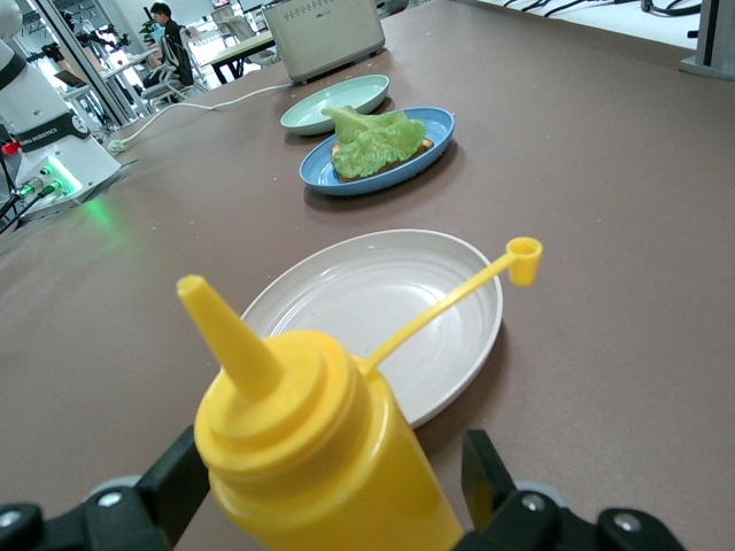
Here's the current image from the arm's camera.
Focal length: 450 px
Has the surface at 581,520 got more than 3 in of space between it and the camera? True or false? True
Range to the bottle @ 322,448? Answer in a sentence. The camera is 3.4 in from the bottle @ 322,448.
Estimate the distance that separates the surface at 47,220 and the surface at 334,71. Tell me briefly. Just about 27.8 in.
